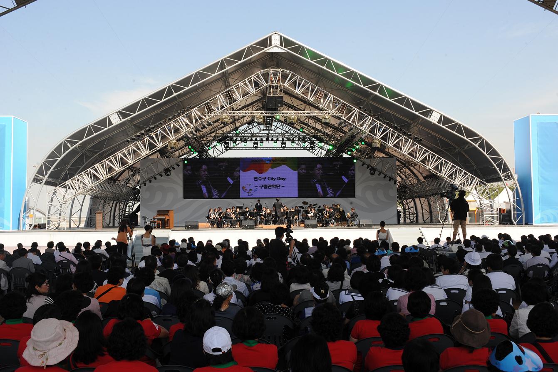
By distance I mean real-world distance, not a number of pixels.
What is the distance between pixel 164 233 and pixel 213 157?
418 inches

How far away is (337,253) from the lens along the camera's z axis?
30.5ft

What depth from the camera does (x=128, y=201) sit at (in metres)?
34.8

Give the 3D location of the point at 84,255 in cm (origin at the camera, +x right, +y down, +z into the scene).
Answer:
(-420, 149, 1041)

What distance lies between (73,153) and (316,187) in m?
14.0

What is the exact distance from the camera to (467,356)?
10.3ft

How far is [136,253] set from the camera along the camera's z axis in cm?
1662

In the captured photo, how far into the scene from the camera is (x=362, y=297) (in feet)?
17.9

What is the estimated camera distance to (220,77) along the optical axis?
22.0 meters

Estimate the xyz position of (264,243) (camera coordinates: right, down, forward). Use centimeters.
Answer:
(-40, 155, 1301)

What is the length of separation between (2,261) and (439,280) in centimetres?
766

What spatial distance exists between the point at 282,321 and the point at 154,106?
60.0 ft

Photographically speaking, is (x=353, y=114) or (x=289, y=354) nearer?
(x=289, y=354)

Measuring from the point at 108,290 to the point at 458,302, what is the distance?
13.3ft

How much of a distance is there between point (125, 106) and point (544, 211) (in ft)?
66.9

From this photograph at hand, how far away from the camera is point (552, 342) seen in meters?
3.35

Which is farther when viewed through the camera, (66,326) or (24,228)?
(24,228)

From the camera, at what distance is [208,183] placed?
29641 mm

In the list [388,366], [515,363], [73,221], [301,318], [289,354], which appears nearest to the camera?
[515,363]

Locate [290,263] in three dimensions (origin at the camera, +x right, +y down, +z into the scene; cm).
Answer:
(24, 168, 1045)

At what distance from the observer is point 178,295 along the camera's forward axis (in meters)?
4.87

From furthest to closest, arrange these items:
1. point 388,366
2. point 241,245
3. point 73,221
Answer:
point 73,221
point 241,245
point 388,366

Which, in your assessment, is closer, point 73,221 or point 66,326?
point 66,326
